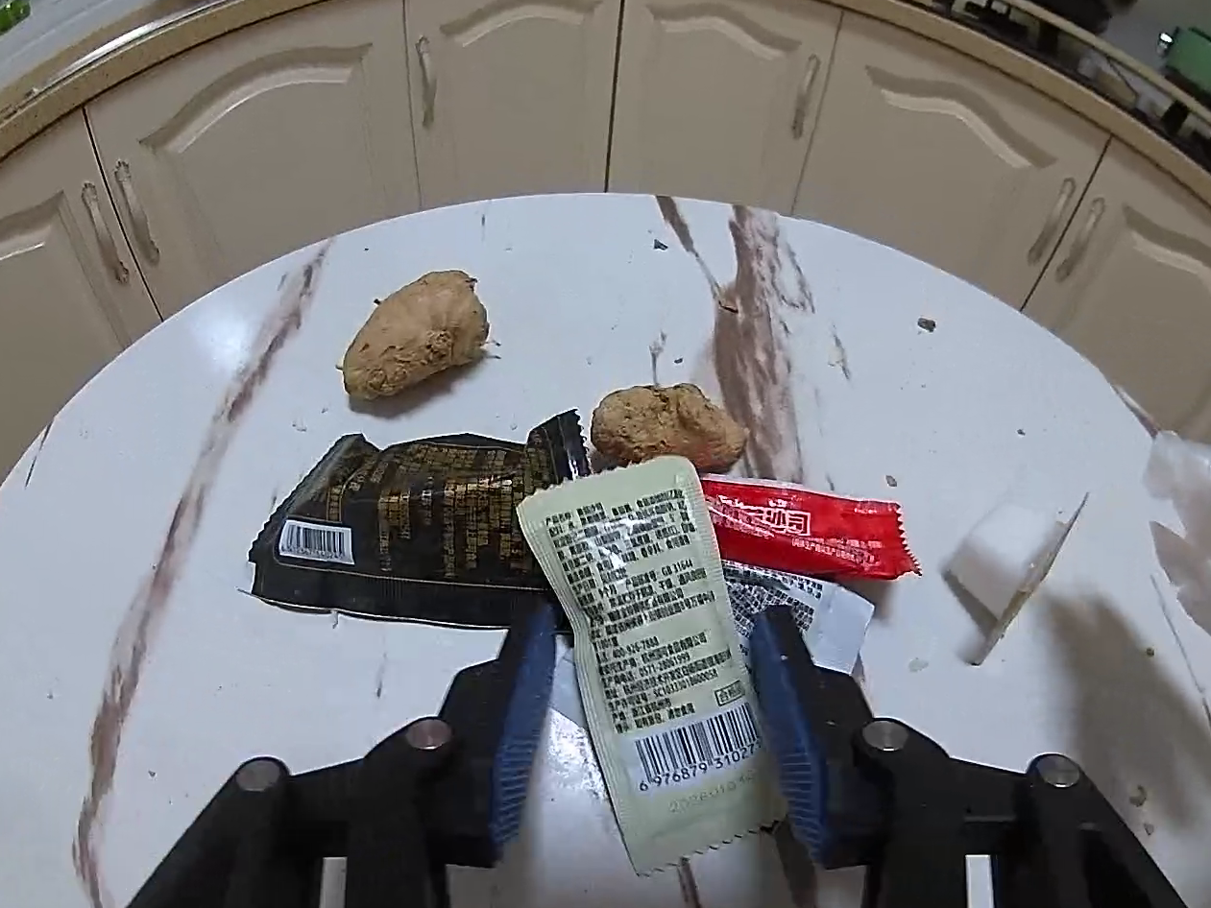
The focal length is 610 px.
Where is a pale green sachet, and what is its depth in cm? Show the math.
Position in the image: (641, 597)
Endpoints: (578, 687), (739, 635)
Apparent size = sqrt((739 - 578)^2 + (687 - 635)^2) = 169 px
True size: about 3.4 cm
Distance = focal length * true size / apparent size = 610 * 3.4 / 169 = 12.3 cm
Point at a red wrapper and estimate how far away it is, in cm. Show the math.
Position in the image: (804, 530)
Endpoints: (804, 575), (817, 492)
Apparent size = sqrt((817 - 804)^2 + (575 - 492)^2) = 84 px
True size: about 2.0 cm
Distance = focal length * true size / apparent size = 610 * 2.0 / 84 = 14.5 cm
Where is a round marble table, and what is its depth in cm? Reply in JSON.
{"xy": [170, 664], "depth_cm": 11.4}
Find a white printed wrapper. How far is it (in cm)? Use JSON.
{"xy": [818, 611], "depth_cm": 13.1}
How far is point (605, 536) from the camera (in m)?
0.117
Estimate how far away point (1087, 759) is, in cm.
12.2
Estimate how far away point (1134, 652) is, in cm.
14.2
